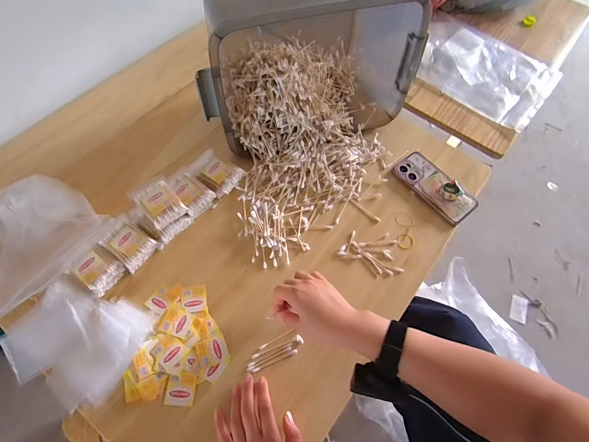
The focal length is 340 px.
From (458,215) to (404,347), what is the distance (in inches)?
13.35

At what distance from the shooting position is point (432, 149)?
71.1 centimetres

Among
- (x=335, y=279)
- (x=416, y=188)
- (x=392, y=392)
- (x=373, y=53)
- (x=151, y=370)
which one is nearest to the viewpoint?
(x=392, y=392)

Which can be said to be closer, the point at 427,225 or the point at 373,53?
the point at 427,225

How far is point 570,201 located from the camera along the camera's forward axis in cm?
140.5

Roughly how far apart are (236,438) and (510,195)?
136.6 centimetres

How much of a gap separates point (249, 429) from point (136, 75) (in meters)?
0.750

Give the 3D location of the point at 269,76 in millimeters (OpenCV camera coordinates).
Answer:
(-47, -267, 636)

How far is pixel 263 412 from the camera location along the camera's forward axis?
17.07 inches

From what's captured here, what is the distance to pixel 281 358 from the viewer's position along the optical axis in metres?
0.499

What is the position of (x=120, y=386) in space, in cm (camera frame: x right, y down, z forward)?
(-24.5, 23.4, 46.7)

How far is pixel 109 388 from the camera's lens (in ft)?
1.506

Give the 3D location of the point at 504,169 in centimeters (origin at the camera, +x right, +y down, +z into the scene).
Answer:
(86.5, -21.0, 139.2)

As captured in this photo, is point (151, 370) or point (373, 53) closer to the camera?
point (151, 370)

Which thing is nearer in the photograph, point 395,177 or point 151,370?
point 151,370

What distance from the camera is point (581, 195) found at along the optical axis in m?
1.455

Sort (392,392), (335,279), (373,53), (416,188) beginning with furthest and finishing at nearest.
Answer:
(373,53)
(416,188)
(335,279)
(392,392)

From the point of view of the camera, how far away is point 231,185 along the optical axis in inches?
23.89

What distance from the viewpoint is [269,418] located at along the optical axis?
0.433 m

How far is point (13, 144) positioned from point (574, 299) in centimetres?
167.2

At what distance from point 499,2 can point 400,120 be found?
0.661m

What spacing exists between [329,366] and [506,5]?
1.178 m

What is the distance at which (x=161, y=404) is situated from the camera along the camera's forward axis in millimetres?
465
